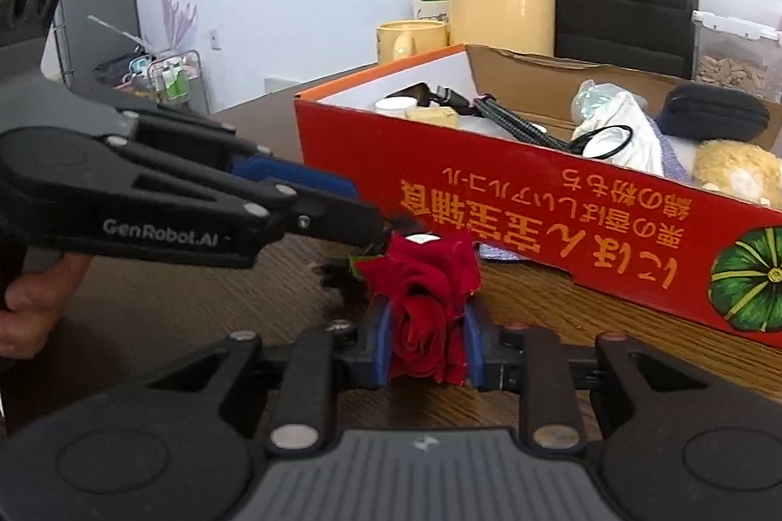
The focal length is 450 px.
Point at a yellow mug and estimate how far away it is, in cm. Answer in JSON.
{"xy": [405, 37], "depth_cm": 51.2}
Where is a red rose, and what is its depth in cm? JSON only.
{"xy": [428, 280], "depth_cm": 14.0}
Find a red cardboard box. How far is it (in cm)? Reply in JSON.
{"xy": [718, 261], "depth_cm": 16.2}
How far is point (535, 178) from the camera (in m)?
0.199
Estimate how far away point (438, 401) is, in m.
0.161
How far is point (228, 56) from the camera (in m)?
1.501
